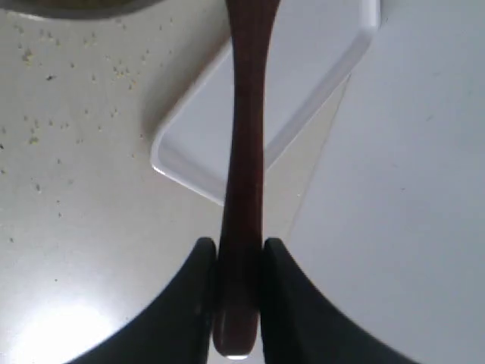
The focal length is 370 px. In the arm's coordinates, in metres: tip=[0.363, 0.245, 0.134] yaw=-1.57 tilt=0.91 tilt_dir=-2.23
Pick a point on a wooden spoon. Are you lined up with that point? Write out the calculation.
Wooden spoon: at (251, 17)
Going straight down, the gripper lands at: (29, 69)
Error right in the image ≈ 0.033 m
Error up in the image ≈ 0.060 m
Image right, in the arm's axes = (cos(yaw), sin(yaw)) = (cos(-1.57), sin(-1.57)) = (0.001, -1.000)
Image up, in the arm's axes = (-sin(yaw), cos(yaw)) = (1.000, 0.001)
Move = error right * image right + error up * image up = 0.033 * (0.001, -1.000) + 0.060 * (1.000, 0.001) = (0.060, -0.033) m
Target = tip + move = (0.363, 0.245) + (0.060, -0.033) = (0.423, 0.212) m
Length of the move = sqrt(0.060^2 + (-0.033)^2) = 0.068 m
Lined up (within 0.02 m)? 0.068 >= 0.02, so no
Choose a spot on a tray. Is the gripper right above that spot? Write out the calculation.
Tray: at (322, 37)
Going straight down, the gripper lands at: (29, 69)
Error right in the image ≈ 0.253 m
Error up in the image ≈ -0.078 m (measured parallel to the ground, though from here the point appears above the landing spot)
Image right, in the arm's axes = (cos(yaw), sin(yaw)) = (cos(-1.57), sin(-1.57)) = (0.001, -1.000)
Image up, in the arm's axes = (-sin(yaw), cos(yaw)) = (1.000, 0.001)
Move = error right * image right + error up * image up = 0.253 * (0.001, -1.000) + (-0.078) * (1.000, 0.001) = (-0.078, -0.253) m
Target = tip + move = (0.363, 0.245) + (-0.078, -0.253) = (0.285, -0.008) m
Length of the move = sqrt((-0.078)^2 + (-0.253)^2) = 0.265 m
Lined up (within 0.02 m)? 0.265 >= 0.02, so no
